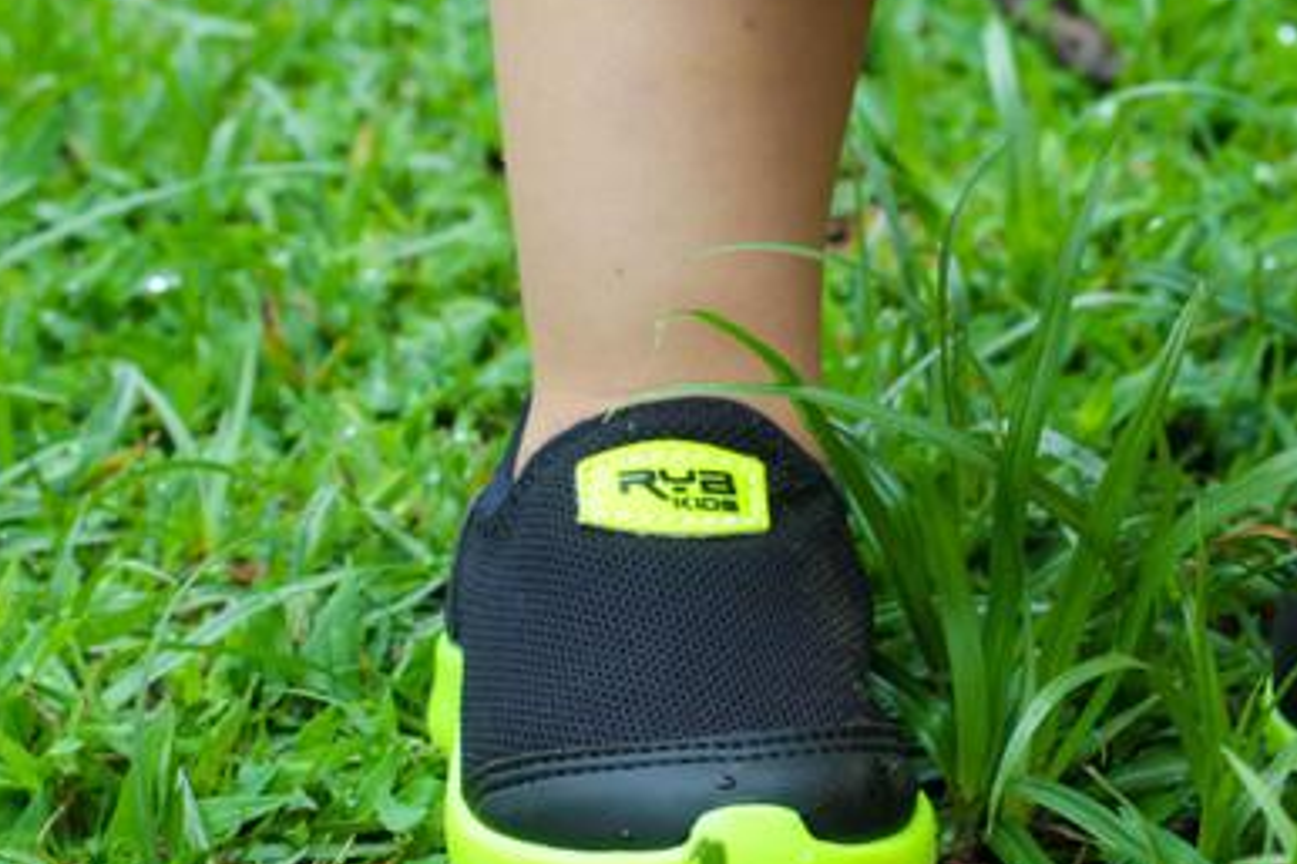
<question>From where this photo was taken, how far away is the yellow logo label on shoe at (673, 492)? Give it in millimetres. Just the number.</question>
<answer>687</answer>
<question>What is the distance between the camera and the spot at (707, 455)? Give it in millimetres. Just the number.</question>
<answer>691</answer>
<question>Say which is nearer to the lens: the spot at (680, 146) or the spot at (246, 361).</question>
<answer>spot at (680, 146)</answer>
<question>In this picture, how far from the camera is the shoe toe cap at (700, 788)? Give it in millimetres. Just the number.</question>
<answer>649</answer>
<question>Estimate the distance from the camera to the spot at (720, 105). Give it in millimetres. Just the number.</question>
<answer>676</answer>
<question>Estimate how far the shoe toe cap at (700, 788) lies from the yellow logo label on shoe at (673, 492) in the physical scene. Give it in millimetres. Just the number.</question>
<answer>60</answer>
